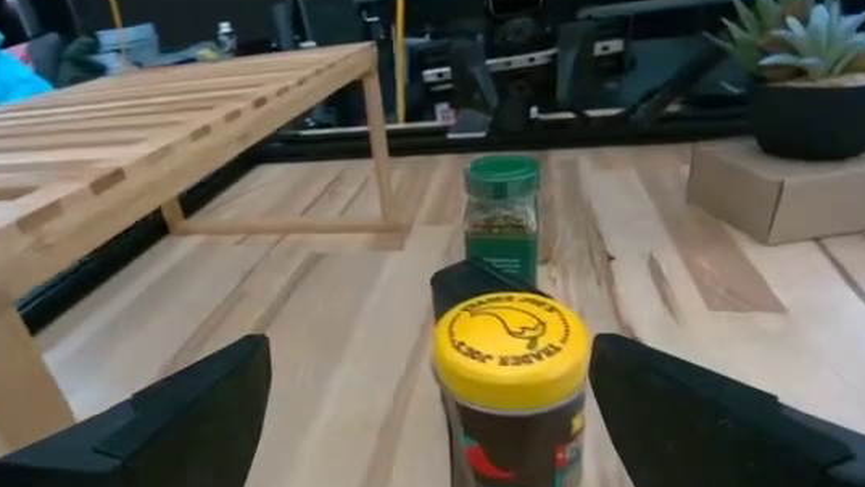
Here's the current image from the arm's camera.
Does the lid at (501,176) miss out on being the more distant of it and the yellow-lidded jar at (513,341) from the lens?
No

Would telling the robot to swing its gripper rightward in the camera frame send it toward it or away from it, with respect to the lid?
Toward it

During a left-to-right gripper sweep in the camera's view, is the lid reached after or before the gripper's present spot?
After

Suppose a depth sensor's output is colored so far things are bright and near things are dark. Which of the yellow-lidded jar or the lid shows up darker?
The yellow-lidded jar

